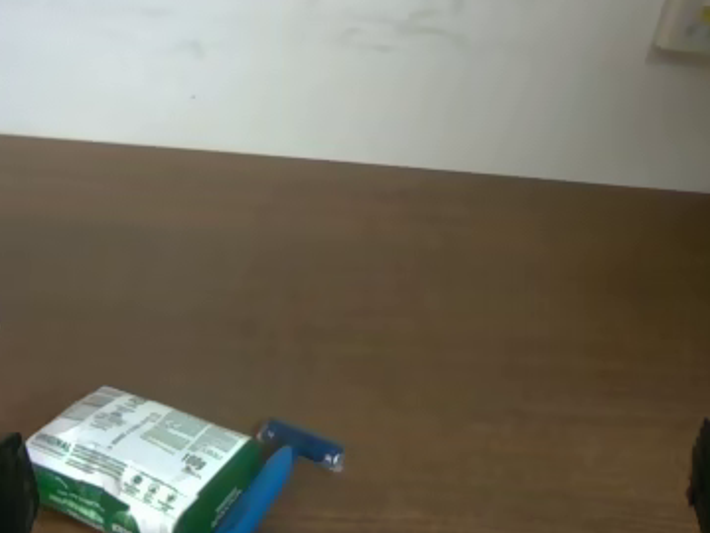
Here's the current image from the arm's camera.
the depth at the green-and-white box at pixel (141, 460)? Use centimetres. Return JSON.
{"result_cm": 25.4}
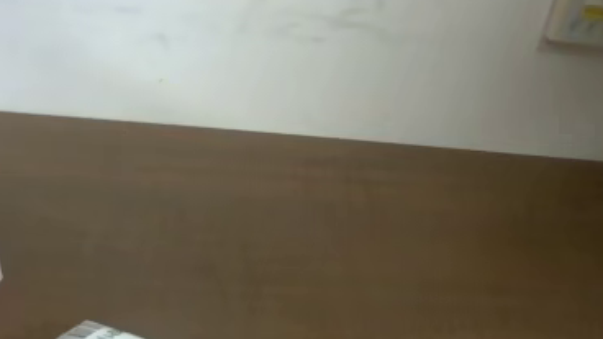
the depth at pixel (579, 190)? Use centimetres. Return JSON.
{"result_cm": 60.1}
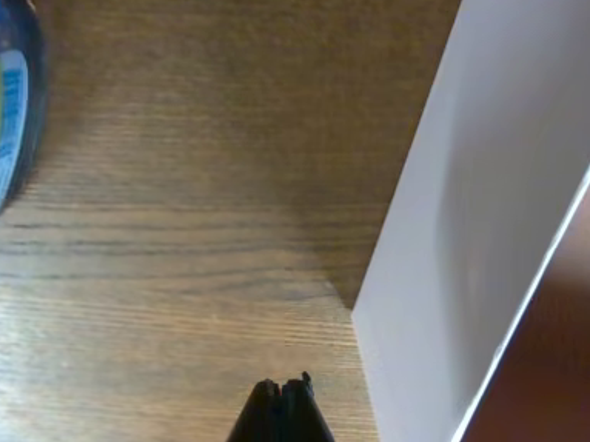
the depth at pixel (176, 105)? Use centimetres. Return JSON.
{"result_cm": 16.5}
